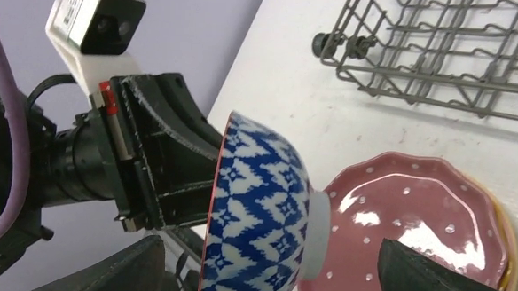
Relative to where the hand is now, is the pink plate near (404, 200) left or right? Answer in a sentence. Relative to the gripper, the pink plate near (404, 200) is on the right.
fingertips to the bowl near (269, 219), forward component along the approach axis only? Answer in a sentence. The bowl near (269, 219) lies ahead of the gripper tips, along the gripper axis, by 1.3 centimetres.
Estimate how much forward motion is left before the fingertips draw level with the pink plate near (404, 200). Answer in a sentence. The pink plate near (404, 200) lies ahead of the gripper tips, along the gripper axis, by 15.8 centimetres.
